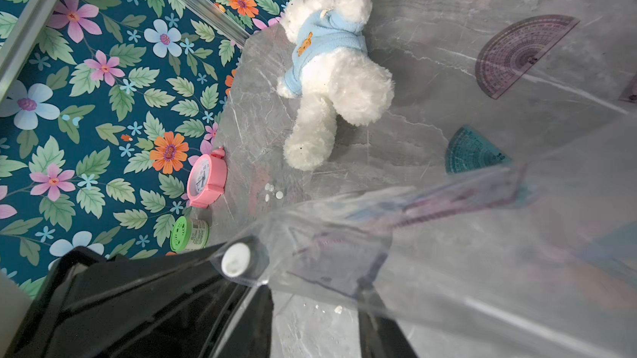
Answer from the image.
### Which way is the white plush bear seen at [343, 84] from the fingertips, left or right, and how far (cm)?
3.6 centimeters to the right.

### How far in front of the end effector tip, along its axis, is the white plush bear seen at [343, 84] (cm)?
21.7 centimeters.

